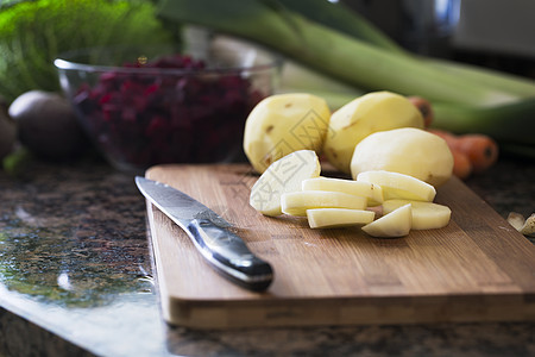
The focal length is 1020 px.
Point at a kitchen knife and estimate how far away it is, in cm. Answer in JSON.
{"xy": [209, 236], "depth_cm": 72.2}
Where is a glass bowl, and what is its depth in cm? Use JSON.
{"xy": [167, 100], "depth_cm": 96.3}
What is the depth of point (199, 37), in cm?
124.2
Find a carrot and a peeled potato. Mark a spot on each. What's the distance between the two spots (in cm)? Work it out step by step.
Carrot: at (471, 150), depth ~ 101.1 cm
Peeled potato: at (366, 124), depth ~ 87.2 cm
Offset across the image ~ 11.9 cm
Depth offset = 101.1 - 87.2 = 13.9 cm
Distance = sqrt(offset across the image**2 + depth offset**2) = sqrt(11.9**2 + 13.9**2) = 18.3 cm
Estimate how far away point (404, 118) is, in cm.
88.4
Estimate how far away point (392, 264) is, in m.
0.72
